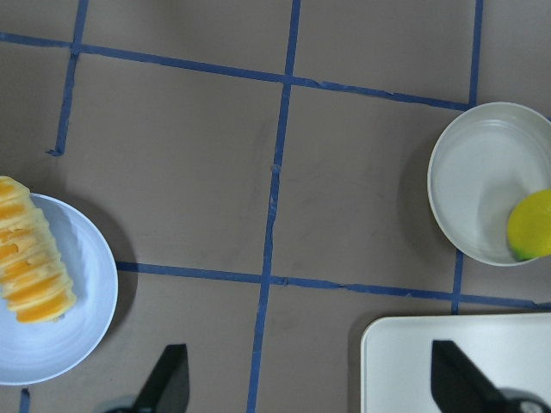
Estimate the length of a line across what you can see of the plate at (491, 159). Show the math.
Physical span ≈ 19.0 cm
Edges: (465, 253), (512, 103)
Span in pixels = √((512 − 465)² + (253 − 103)²) = 157 px
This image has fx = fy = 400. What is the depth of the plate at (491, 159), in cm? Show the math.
Distance = focal length × physical span ÷ span in pixels = 400 × 19.0 ÷ 157 = 48.4 cm
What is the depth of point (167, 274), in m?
0.457
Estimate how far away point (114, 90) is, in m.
0.457
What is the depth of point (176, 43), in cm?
46.7
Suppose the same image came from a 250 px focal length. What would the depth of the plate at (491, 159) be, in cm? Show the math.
Distance = focal length × physical span ÷ span in pixels = 250 × 19.0 ÷ 157 = 30.3 cm
